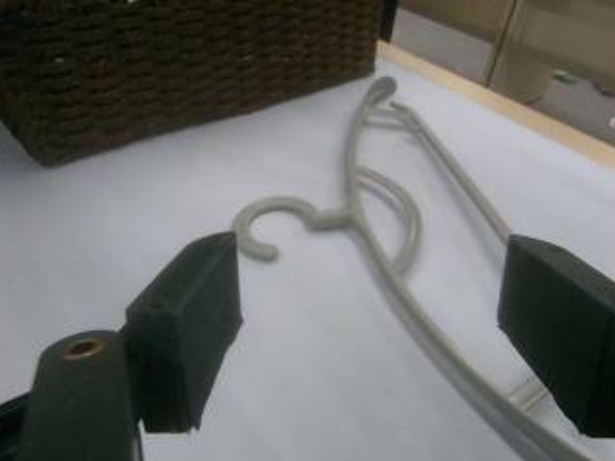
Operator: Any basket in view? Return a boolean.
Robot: true
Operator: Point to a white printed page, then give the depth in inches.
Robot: No white printed page in view, so I can't say.
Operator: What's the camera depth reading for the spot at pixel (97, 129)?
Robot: about 13.8 inches
